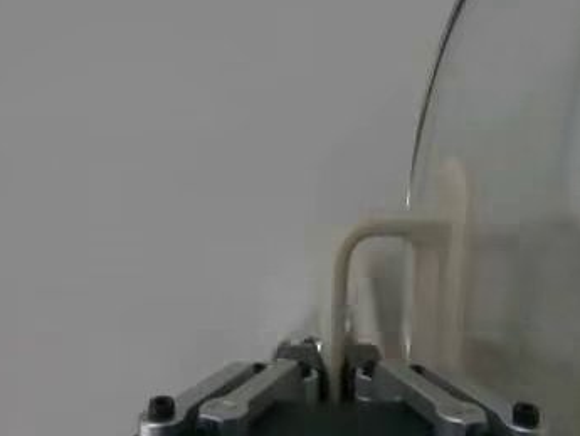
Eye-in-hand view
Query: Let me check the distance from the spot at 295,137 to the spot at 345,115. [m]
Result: Approximately 0.051 m
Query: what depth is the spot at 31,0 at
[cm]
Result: Approximately 45.6 cm
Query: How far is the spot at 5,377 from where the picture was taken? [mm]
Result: Approximately 670 mm
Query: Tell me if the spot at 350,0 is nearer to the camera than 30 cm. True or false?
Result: False
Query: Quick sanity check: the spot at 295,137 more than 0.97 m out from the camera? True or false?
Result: False
